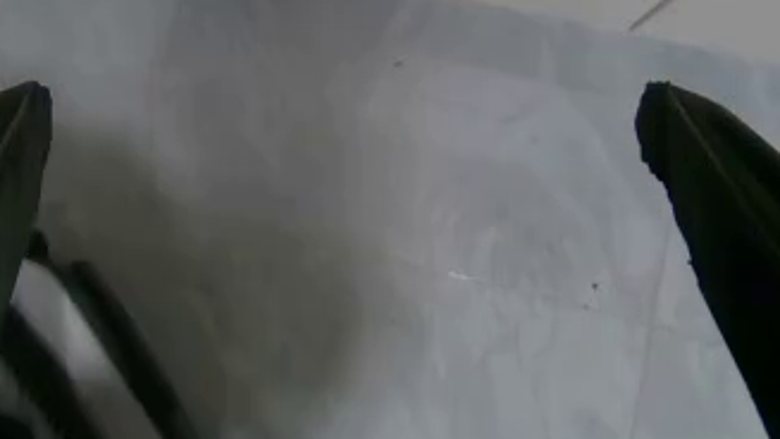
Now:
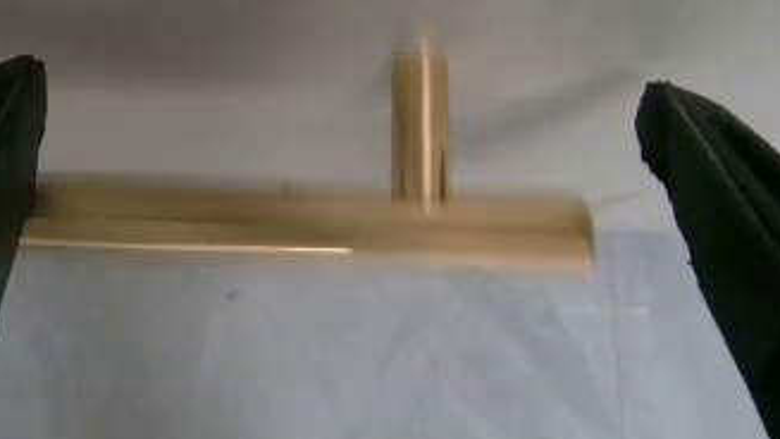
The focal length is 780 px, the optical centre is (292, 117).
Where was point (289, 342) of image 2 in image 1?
[433, 107]
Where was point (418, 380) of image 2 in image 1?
[520, 150]
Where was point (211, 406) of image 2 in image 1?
[372, 137]
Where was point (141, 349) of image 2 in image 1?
[332, 92]
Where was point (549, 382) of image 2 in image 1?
[618, 172]
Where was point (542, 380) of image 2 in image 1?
[613, 170]
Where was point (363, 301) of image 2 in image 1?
[490, 90]
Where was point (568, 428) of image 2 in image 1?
[626, 206]
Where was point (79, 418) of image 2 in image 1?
[286, 127]
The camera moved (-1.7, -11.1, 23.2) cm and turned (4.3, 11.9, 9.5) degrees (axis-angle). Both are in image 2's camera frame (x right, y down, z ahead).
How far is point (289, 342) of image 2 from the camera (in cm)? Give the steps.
In image 1: (433, 107)
Lens distortion: small
Corrected for the turn = (433, 107) rotated by (-4.3, -11.9, -9.5) degrees = (272, 156)
Disparity in y = 156 - 342 = -186 px
Pixels from centre = 156 - 117 = 39 px
Depth = (focal length * move down - pixels from centre * move ahead) / disparity = (780 * (-11.1) - 39 * 23.2) / (-186) = (-8658 - 904.8) / (-186) = -9562.8 / (-186) = 51.4 cm
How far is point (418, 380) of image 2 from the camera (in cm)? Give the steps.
In image 1: (520, 150)
Lens distortion: small
Corrected for the turn = (520, 150) rotated by (-4.3, -11.9, -9.5) degrees = (360, 183)
Disparity in y = 183 - 380 = -197 px
Pixels from centre = 183 - 117 = 66 px
Depth = (focal length * move down - pixels from centre * move ahead) / disparity = (780 * (-11.1) - 66 * 23.2) / (-197) = (-8658 - 1531.2) / (-197) = -10189.2 / (-197) = 51.7 cm
